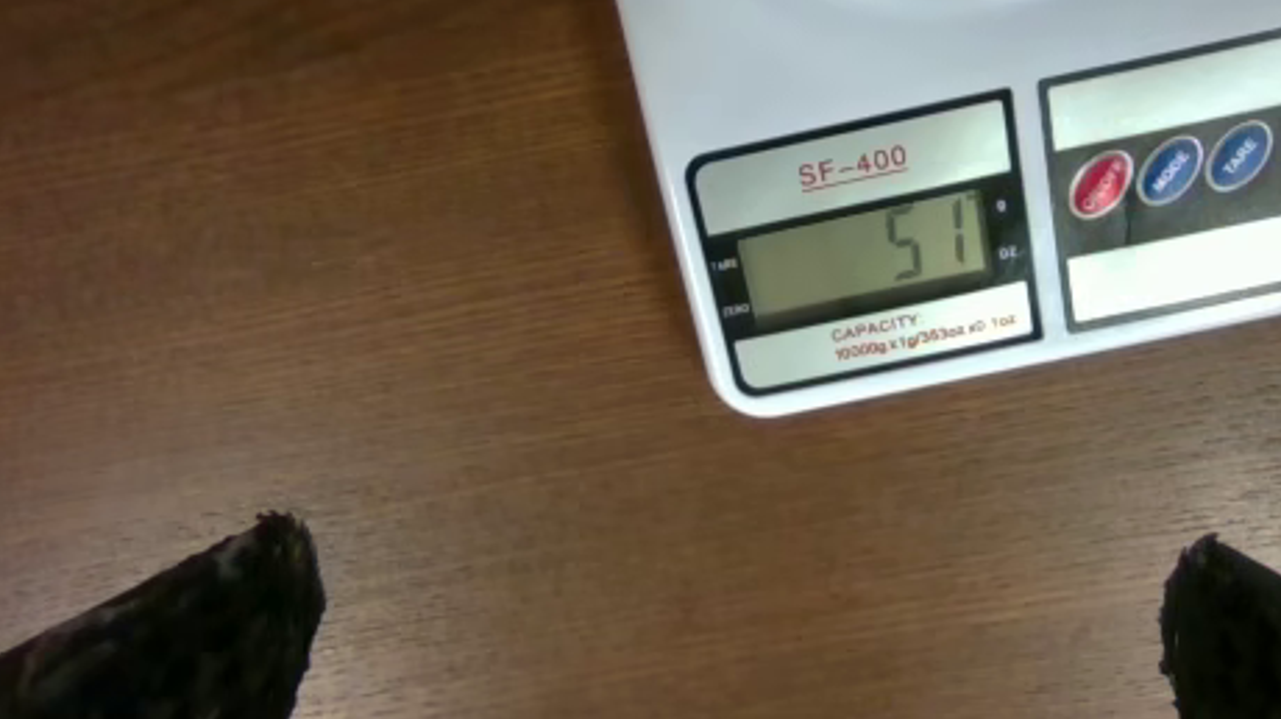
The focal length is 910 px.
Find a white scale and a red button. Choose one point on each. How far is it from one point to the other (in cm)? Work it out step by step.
White scale: at (1009, 174), depth ≈ 18.9 cm
Red button: at (1106, 176), depth ≈ 18.9 cm
Offset across the image ≈ 2.0 cm
Depth offset = 18.9 - 18.9 = 0.0 cm
Total distance = √(offset across the image² + depth offset²) = √(2.0² + 0.0²) = 2.0 cm
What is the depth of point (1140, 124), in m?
0.185
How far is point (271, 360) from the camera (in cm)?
22.1
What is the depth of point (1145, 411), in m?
0.217
